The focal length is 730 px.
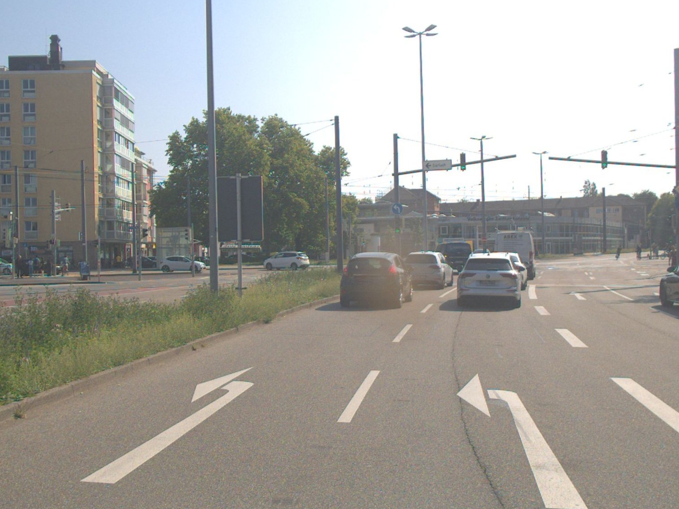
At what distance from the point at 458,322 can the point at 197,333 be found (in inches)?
242

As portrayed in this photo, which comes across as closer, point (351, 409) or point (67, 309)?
point (351, 409)

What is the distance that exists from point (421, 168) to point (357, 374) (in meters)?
29.6

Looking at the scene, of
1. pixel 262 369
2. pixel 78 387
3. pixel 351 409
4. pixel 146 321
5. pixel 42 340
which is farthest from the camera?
pixel 146 321

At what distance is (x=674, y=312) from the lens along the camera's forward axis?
18527 millimetres

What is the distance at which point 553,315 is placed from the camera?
57.4 feet

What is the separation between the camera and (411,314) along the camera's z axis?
17.3m

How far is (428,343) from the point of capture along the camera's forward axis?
12.2 meters

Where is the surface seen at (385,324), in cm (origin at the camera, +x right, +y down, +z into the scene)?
(97, 139, 1532)

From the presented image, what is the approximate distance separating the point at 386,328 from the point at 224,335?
333 centimetres

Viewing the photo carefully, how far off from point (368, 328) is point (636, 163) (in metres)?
26.8

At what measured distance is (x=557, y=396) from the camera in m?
7.89

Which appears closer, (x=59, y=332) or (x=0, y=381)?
(x=0, y=381)

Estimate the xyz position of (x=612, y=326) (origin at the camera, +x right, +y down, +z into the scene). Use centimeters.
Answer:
(555, 140, 1504)

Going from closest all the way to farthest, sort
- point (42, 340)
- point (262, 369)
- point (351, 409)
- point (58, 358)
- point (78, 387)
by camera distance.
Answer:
point (351, 409) < point (78, 387) < point (58, 358) < point (262, 369) < point (42, 340)

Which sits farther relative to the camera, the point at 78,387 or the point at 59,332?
the point at 59,332

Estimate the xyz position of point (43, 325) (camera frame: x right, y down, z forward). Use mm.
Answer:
(-4162, 946, 10128)

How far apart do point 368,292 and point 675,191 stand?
76.3ft

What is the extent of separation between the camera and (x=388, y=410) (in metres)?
7.11

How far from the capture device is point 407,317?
16754mm

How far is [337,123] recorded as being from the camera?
32397 mm

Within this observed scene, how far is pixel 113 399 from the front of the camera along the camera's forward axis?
7.56 m

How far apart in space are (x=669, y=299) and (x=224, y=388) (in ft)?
53.2
